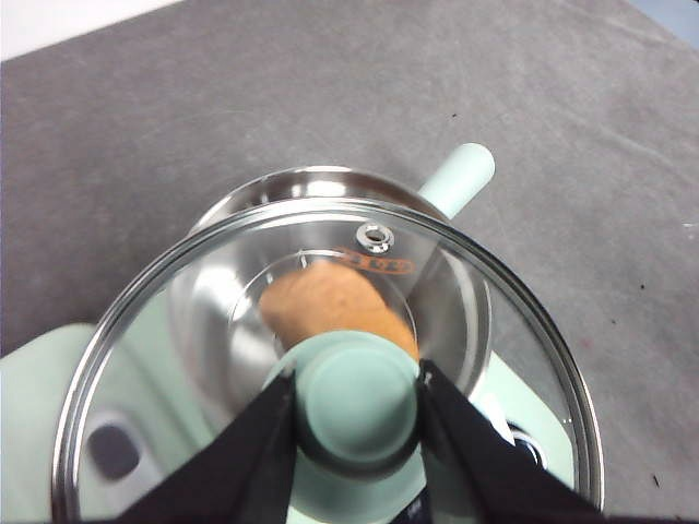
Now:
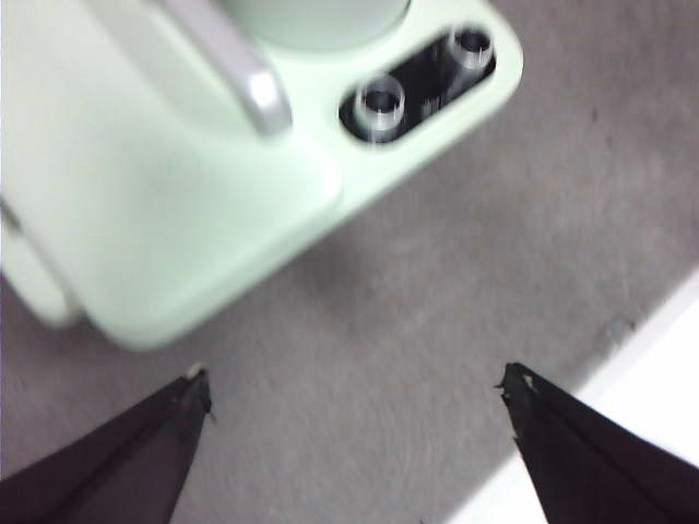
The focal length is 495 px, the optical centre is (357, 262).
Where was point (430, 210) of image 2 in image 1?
out of view
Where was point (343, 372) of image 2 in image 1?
out of view
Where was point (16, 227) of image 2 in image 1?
out of view
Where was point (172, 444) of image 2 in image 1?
on the gripper
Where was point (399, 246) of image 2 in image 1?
out of view
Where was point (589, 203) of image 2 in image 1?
out of view
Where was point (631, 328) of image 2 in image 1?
out of view
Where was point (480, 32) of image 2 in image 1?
[527, 451]
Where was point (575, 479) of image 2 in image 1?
on the gripper
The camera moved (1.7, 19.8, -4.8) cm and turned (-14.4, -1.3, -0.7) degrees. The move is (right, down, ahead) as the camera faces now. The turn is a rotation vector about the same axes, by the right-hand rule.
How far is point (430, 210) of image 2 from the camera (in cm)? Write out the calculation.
Match in image 1: out of view, so can't triangulate
Estimated depth ≈ 39.2 cm
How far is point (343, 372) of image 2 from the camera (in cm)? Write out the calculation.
Match in image 1: out of view, so can't triangulate
Estimated depth ≈ 35.0 cm
